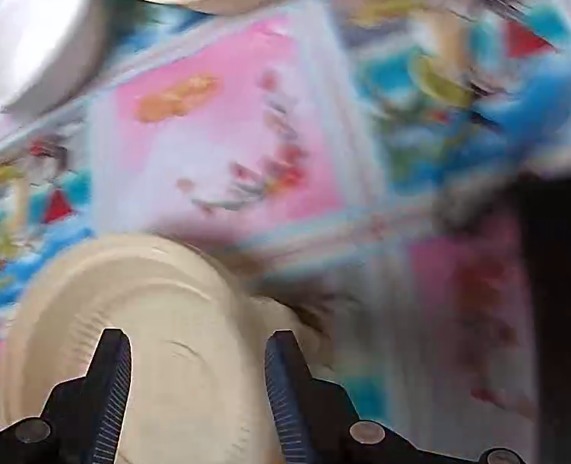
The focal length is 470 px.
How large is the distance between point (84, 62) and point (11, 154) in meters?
0.10

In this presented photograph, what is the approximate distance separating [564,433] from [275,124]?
20.0 centimetres

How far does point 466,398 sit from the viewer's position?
175mm

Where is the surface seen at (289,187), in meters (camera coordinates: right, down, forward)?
(0.002, -0.021, 0.225)

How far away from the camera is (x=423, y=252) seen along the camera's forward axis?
19.7cm

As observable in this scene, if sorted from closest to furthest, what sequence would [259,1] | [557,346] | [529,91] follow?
[557,346] → [529,91] → [259,1]

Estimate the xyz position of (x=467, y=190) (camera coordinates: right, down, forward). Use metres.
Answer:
(0.082, -0.018, 0.196)

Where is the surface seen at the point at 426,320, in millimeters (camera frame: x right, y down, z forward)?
(60, 37, 189)

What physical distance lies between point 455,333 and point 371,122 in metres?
0.10

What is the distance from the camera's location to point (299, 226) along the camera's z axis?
21.8 cm

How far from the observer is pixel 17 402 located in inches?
7.94

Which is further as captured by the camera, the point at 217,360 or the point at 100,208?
the point at 100,208

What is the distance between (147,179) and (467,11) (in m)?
0.20

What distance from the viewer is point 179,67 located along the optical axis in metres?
0.27

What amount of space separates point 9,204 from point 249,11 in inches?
8.35

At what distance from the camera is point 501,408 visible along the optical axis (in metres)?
0.17

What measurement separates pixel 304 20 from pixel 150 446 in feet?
0.78

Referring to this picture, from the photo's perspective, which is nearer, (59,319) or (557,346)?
(557,346)

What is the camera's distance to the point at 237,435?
0.19m

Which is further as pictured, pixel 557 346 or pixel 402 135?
pixel 402 135

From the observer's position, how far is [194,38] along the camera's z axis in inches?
10.63

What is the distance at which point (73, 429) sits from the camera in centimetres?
7.6

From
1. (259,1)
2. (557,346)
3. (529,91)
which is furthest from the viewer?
(259,1)
